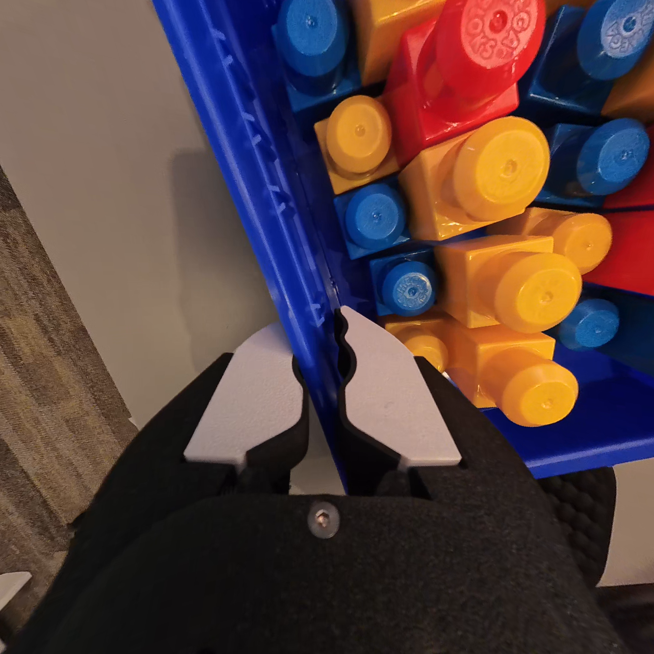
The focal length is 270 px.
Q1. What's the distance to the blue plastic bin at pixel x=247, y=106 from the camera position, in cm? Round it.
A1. 10 cm.

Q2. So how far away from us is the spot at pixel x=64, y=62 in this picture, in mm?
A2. 154 mm.

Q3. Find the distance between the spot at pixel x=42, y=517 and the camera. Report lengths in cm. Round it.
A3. 133 cm.

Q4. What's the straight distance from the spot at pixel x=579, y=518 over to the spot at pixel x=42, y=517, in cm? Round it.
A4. 209 cm.

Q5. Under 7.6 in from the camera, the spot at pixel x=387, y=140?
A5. Yes.

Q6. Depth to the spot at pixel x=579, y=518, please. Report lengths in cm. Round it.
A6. 22 cm.

